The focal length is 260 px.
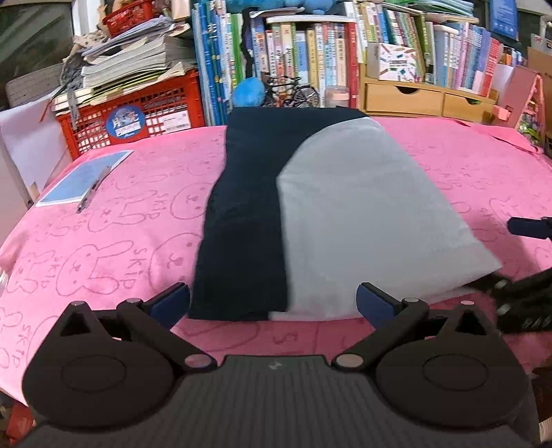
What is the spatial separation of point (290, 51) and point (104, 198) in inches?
18.71

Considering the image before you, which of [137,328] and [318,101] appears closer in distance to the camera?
[137,328]

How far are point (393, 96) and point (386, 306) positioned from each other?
1.928ft

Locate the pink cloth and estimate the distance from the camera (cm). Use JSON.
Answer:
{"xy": [104, 248], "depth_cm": 24.0}

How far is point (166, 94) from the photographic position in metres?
0.454

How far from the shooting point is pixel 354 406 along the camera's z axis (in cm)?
4.1

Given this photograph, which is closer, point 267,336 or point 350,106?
point 267,336

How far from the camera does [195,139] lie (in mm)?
459

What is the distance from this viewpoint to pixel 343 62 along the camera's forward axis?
0.501 metres

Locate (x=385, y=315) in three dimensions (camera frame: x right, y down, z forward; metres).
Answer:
(0.047, 0.039, 0.098)

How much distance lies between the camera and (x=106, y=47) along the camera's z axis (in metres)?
0.349

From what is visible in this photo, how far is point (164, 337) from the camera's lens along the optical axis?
0.065m

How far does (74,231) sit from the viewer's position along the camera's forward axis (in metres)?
0.268

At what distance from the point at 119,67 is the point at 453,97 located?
0.791 m

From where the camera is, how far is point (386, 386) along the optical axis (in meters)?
0.044

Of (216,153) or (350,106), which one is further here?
(350,106)

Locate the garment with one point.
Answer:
[311, 214]

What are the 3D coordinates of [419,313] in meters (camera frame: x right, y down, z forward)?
(0.050, 0.031, 0.076)

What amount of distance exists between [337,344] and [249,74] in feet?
1.684
